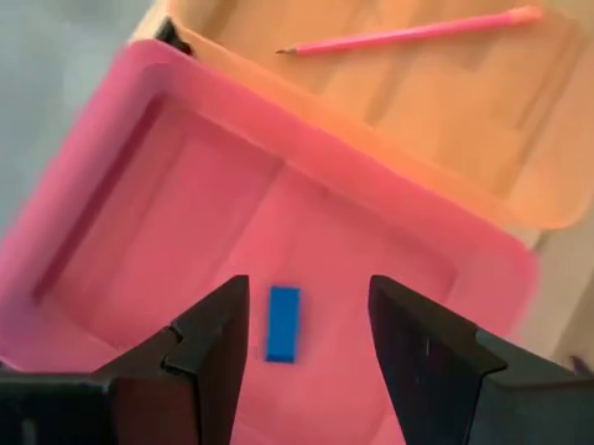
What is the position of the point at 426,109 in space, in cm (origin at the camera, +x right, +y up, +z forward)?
(9.1, 8.0, 28.7)

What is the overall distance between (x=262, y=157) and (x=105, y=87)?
0.107 metres

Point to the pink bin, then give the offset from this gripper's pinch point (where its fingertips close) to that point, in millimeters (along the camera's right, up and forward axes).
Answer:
(191, 209), offset (-78, 29, 163)

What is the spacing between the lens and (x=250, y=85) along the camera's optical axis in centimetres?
22.0

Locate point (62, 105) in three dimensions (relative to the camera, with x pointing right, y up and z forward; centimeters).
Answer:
(-68.4, 34.1, 113.4)

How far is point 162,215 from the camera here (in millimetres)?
271

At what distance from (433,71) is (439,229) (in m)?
0.117

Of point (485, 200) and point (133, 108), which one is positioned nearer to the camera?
point (485, 200)

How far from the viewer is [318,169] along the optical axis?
0.272m

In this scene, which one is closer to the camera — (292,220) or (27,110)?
(292,220)

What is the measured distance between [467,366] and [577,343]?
0.274 metres

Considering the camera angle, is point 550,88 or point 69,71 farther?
point 69,71

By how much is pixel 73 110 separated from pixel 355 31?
3.633ft

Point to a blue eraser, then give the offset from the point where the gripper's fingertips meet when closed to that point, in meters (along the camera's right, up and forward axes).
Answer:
(282, 324), offset (-0.015, -0.046, 0.148)

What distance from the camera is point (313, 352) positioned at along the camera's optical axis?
0.875 feet

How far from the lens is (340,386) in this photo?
0.265 metres

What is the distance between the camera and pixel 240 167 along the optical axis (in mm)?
277

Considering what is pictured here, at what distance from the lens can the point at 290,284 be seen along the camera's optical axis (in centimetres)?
27.1

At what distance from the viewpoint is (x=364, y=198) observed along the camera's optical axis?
0.274 m
